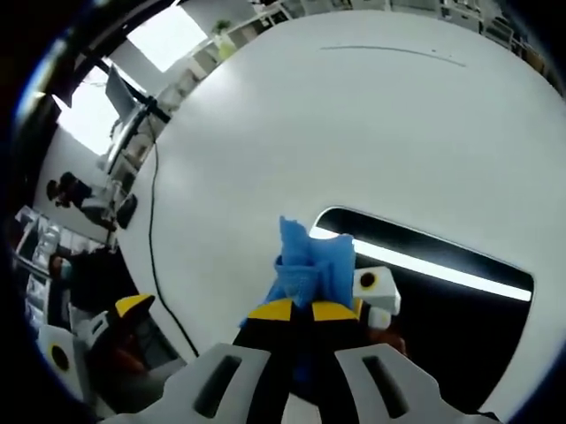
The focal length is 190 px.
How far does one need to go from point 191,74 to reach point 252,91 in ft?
13.796

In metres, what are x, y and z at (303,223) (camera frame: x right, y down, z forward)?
(0.009, 0.006, 0.159)

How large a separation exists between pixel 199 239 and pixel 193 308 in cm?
8.4

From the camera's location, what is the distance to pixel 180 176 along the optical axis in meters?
0.273

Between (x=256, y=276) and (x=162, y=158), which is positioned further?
(x=162, y=158)

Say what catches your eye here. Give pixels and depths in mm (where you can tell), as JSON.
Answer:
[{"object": "mirror", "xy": [442, 291]}, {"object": "cloth", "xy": [309, 261], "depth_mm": 110}]

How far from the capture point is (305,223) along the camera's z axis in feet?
0.519

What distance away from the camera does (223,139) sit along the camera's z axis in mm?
256

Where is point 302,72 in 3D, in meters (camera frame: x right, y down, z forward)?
(0.016, -0.248, 0.252)

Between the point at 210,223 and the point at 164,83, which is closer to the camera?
the point at 210,223

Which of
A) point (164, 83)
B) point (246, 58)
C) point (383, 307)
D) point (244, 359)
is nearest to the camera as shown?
point (244, 359)

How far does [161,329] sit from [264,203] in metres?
0.242

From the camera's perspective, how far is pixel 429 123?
141 mm

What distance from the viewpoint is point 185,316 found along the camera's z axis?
0.176m

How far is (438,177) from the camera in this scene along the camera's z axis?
124 mm

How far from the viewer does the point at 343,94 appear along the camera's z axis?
0.197m

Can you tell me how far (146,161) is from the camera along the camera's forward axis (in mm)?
416

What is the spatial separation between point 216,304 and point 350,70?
0.362 meters
